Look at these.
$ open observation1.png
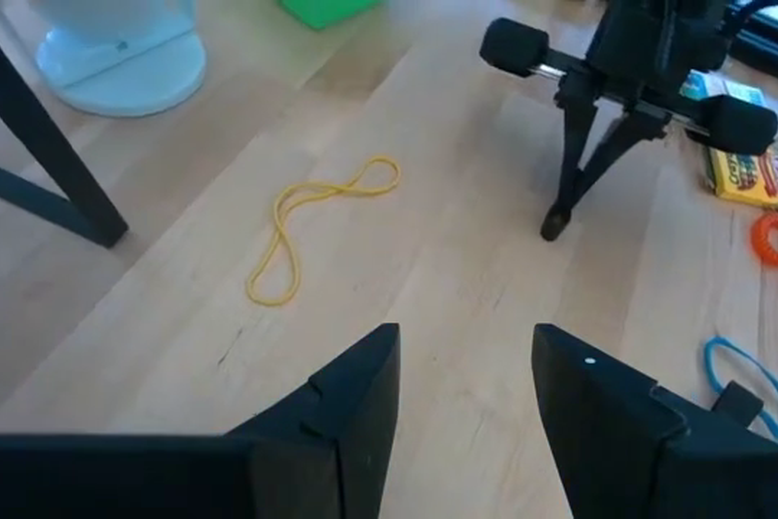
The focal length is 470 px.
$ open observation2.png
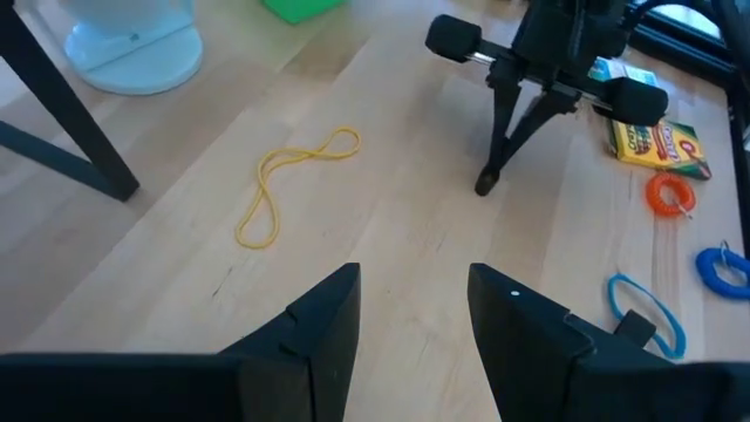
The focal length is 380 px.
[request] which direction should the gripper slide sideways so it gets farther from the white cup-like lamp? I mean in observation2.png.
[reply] right
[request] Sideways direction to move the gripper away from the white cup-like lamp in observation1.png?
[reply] right
